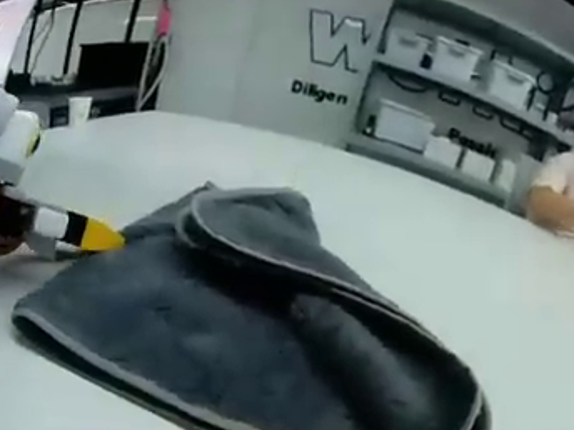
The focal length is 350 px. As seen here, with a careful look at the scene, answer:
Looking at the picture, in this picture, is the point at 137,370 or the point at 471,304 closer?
the point at 137,370

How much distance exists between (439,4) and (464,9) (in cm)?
17.3

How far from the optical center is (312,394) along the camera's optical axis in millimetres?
201

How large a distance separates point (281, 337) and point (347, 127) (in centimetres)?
269.9

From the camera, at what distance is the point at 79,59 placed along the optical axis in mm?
3271

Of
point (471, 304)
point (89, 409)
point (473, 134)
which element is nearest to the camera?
point (89, 409)

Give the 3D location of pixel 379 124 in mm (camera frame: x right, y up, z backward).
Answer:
(623, 655, -2364)

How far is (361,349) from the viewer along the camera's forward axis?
212 millimetres

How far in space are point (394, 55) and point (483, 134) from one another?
102.9 cm

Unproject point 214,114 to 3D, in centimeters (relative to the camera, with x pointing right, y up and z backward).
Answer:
(-61.7, 86.8, -287.3)

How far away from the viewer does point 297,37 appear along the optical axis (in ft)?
8.681

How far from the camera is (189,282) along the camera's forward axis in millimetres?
285

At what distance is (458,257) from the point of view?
0.511 meters

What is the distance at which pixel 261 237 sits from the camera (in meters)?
0.300

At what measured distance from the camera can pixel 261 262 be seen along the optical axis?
270 mm

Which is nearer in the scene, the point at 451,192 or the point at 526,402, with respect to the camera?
the point at 526,402

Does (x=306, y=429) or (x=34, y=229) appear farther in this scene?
(x=34, y=229)

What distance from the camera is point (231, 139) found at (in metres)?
0.947

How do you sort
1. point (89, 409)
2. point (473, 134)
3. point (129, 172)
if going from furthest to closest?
point (473, 134), point (129, 172), point (89, 409)

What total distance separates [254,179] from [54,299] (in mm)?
444

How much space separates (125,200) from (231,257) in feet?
0.816

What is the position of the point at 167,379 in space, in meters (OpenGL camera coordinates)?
(-0.076, -0.096, -0.191)

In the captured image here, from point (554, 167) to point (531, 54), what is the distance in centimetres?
162.6
